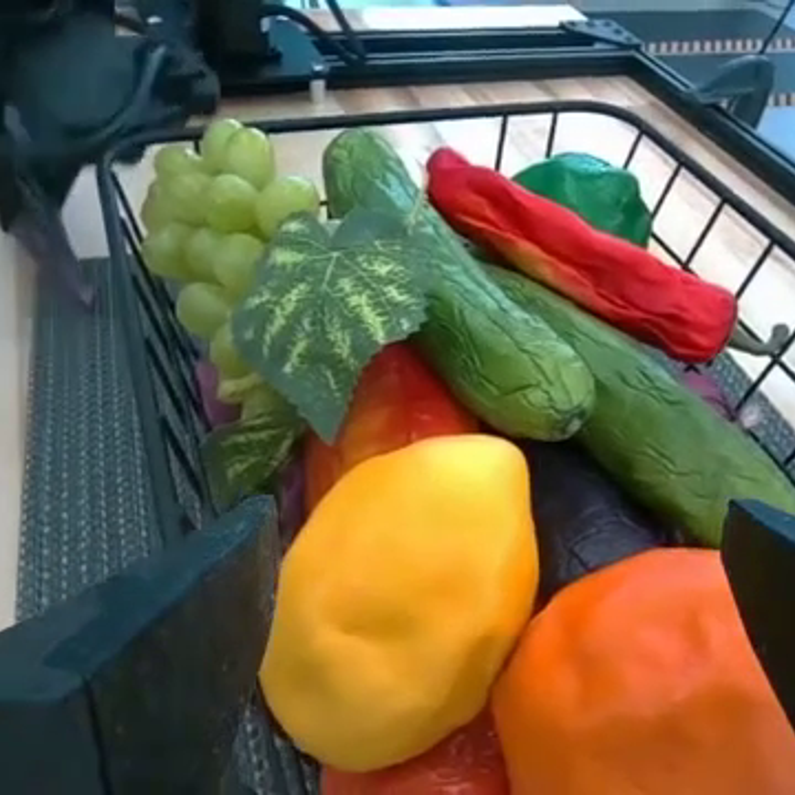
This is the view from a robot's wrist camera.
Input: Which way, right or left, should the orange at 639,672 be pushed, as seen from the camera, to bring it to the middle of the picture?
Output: left
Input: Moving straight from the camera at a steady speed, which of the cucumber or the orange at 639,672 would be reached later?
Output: the cucumber
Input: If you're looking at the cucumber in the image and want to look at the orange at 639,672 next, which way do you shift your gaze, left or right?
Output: right
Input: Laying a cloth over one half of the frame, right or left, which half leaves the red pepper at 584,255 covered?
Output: right
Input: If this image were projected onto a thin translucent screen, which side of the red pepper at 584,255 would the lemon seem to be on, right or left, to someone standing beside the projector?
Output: left
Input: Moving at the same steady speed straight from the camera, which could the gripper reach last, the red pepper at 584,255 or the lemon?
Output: the red pepper
